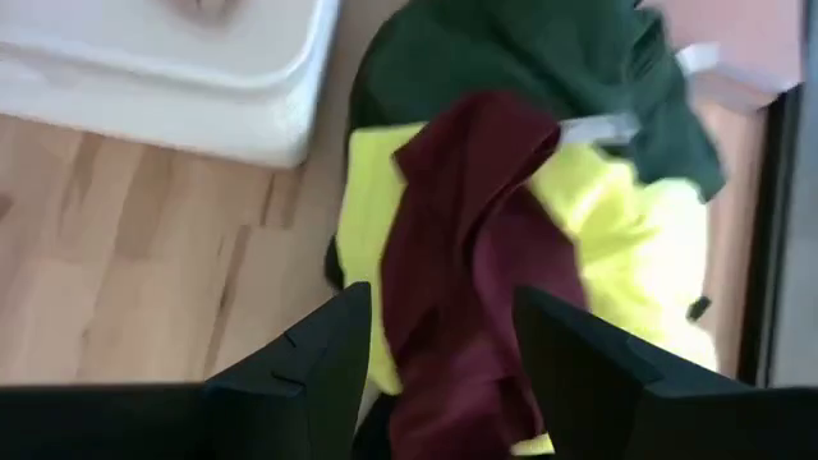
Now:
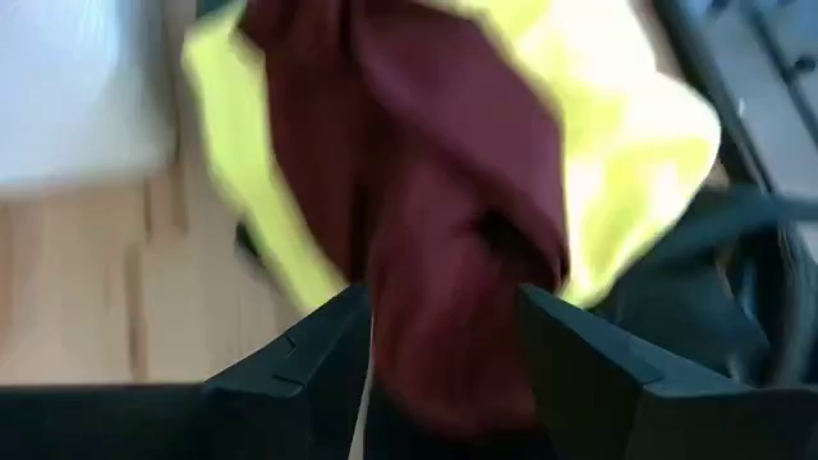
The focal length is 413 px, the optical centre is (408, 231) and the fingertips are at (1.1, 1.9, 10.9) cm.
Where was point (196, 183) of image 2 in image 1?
[309, 191]
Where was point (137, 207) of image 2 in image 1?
[261, 191]
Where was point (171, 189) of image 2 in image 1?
[290, 190]
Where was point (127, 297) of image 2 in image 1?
[231, 259]
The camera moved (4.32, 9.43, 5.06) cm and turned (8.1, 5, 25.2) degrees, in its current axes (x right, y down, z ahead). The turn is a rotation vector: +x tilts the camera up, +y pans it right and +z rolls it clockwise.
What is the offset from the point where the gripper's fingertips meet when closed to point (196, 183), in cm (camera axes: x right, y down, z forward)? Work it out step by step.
Match in image 1: (309, 191)
Lens distortion: small
With the camera's turn undone = (309, 191) rotated by (-8.1, -5, -25.2) degrees = (276, 303)
Disparity in y = 303 - 183 = 120 px
Pixels from centre = 303 - 231 = 72 px
Depth = (focal length * move down - pixels from centre * move ahead) / disparity = (413 * 9.43 - 72 * 5.06) / 120 = (3894.59 - 364.32) / 120 = 3530.27 / 120 = 29.4 cm
Right of the camera = (x - centre x) * depth / focal length = (196 - 408) * 29.4 / 413 = -15.1 cm
Down from the camera = (y - centre y) * depth / focal length = (183 - 231) * 29.4 / 413 = -3.4 cm
Offset = (right, down, depth) - fingertips = (-15.1, -3.4, 29.4) - (1.1, 1.9, 10.9) = (-16.2, -5.3, 18.5) cm
Between the fingers? no
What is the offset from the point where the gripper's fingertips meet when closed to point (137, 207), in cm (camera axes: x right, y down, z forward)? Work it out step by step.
Match in image 1: (261, 191)
Lens distortion: small
With the camera's turn undone = (261, 191) rotated by (-8.1, -5, -25.2) degrees = (228, 325)
Disparity in y = 325 - 207 = 118 px
Pixels from centre = 325 - 231 = 94 px
Depth = (focal length * move down - pixels from centre * move ahead) / disparity = (413 * 9.43 - 94 * 5.06) / 118 = (3894.59 - 475.64) / 118 = 3418.95 / 118 = 29.0 cm
Right of the camera ≈ -19.3 cm
Down from the camera ≈ -1.7 cm
Offset = (right, down, depth) - fingertips = (-19.3, -1.7, 29.0) - (1.1, 1.9, 10.9) = (-20.4, -3.6, 18.1) cm
Between the fingers? no
